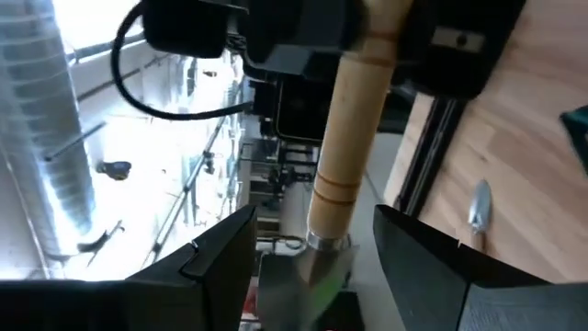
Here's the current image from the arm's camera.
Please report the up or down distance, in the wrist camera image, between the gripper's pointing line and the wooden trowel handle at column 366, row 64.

Moving 0.054 meters up aligns it.

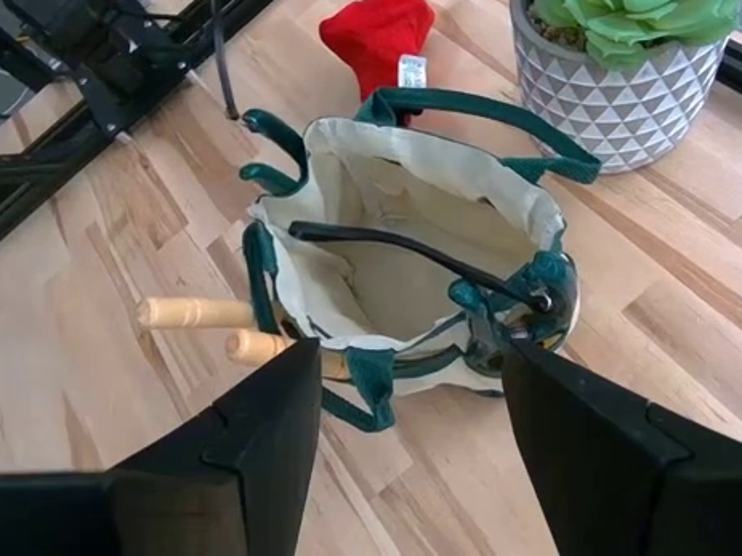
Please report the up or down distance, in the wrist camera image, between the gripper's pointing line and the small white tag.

Moving 0.062 meters up aligns it.

